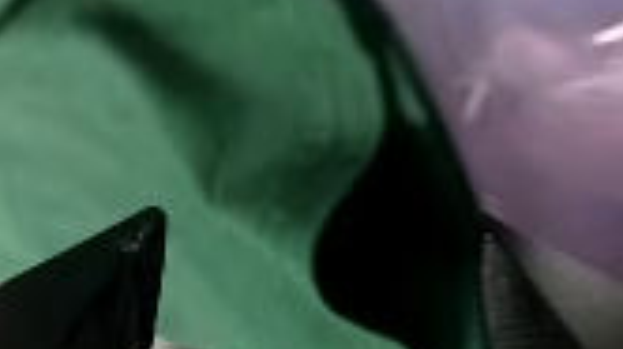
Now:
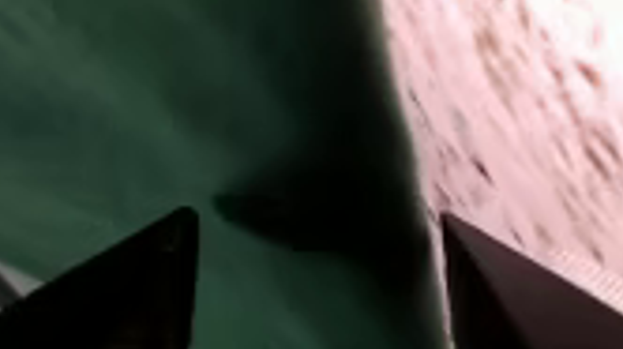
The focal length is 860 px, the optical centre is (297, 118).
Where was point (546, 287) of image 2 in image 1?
on the gripper
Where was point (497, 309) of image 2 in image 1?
on the gripper
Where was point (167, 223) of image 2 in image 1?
on the gripper
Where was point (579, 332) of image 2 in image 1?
on the gripper
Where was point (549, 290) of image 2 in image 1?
on the gripper
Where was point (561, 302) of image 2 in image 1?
on the gripper
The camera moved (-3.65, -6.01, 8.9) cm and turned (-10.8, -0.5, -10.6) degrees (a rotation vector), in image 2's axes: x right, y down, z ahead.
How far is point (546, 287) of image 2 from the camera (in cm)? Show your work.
Match in image 1: it moves with the camera, so can't triangulate
Estimated depth: about 15.2 cm
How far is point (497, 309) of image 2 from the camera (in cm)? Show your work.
Match in image 1: it moves with the camera, so can't triangulate
Estimated depth: about 15.6 cm
